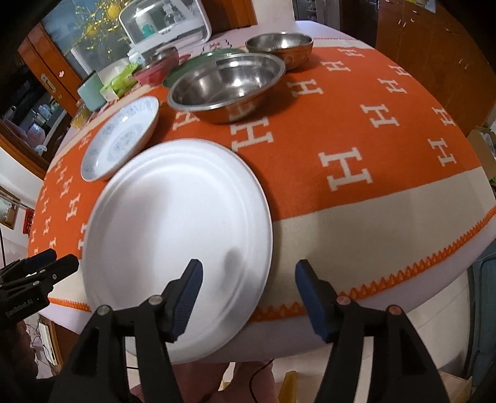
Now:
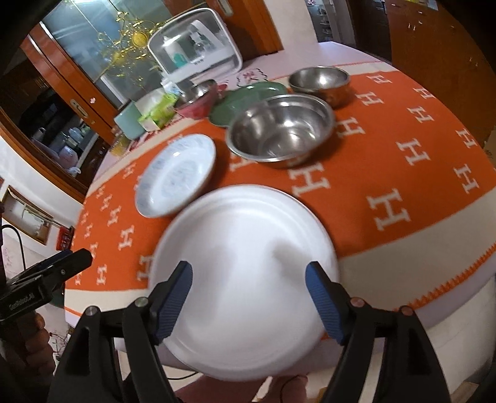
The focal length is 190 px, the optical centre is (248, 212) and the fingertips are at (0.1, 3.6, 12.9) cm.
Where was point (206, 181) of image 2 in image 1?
[145, 139]
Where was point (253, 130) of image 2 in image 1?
[199, 89]
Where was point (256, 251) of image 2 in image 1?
[185, 209]
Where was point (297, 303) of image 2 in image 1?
[229, 266]
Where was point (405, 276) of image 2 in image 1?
[366, 247]
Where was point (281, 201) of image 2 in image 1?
[215, 155]
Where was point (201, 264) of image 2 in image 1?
[132, 227]
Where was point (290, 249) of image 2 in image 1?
[220, 206]
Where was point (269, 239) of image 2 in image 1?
[198, 196]
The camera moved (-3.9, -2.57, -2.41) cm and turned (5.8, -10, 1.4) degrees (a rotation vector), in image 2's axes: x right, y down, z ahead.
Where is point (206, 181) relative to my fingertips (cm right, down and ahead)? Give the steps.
Match in image 1: (145, 139)
Lens distortion: too large to triangulate
Depth by eye ≈ 26.1 cm
Right of the camera ≈ -6.0 cm
Down from the camera ≈ -4.4 cm
Offset = (right, down, depth) - fingertips = (-6.0, -4.4, 26.1) - (0.1, 3.6, 12.9) = (-6.1, -8.0, 13.2) cm
Would closing now pinch that exact spot? no
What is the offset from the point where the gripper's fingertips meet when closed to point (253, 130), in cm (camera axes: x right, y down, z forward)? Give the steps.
Match in image 1: (199, 89)
Lens distortion: too large to triangulate
Depth by eye ≈ 27.6 cm
Right of the camera ≈ 0.8 cm
Down from the camera ≈ -12.7 cm
Offset = (right, down, depth) - fingertips = (0.8, -12.7, 27.6) - (0.1, 3.6, 12.9) = (0.7, -16.3, 14.7) cm
Would closing now pinch that exact spot? no
